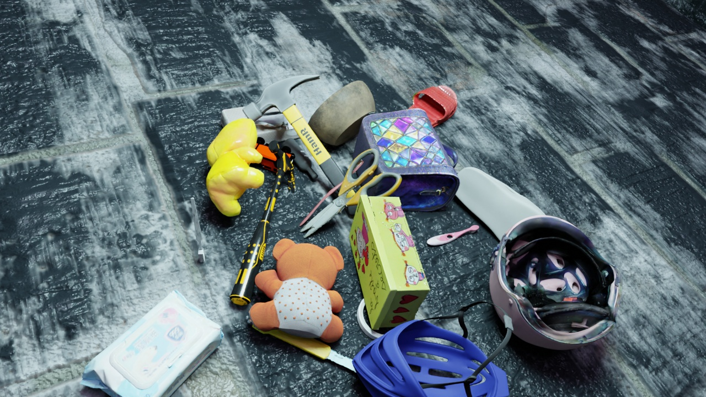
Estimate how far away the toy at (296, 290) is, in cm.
86.6
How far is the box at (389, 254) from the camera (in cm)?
91.2
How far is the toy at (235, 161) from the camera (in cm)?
97.0
